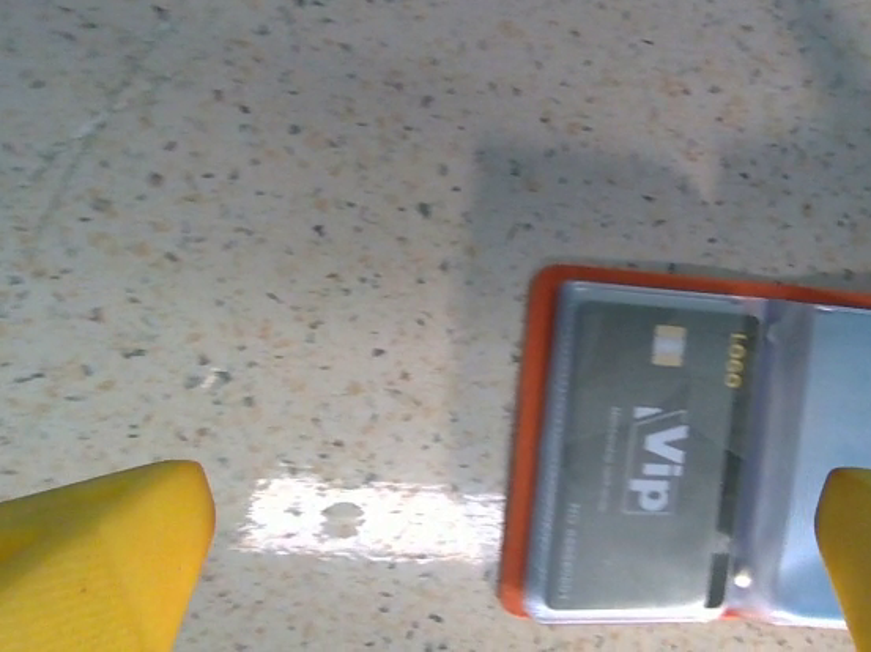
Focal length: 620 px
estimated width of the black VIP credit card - 5.7 cm
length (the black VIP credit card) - 9.3 cm
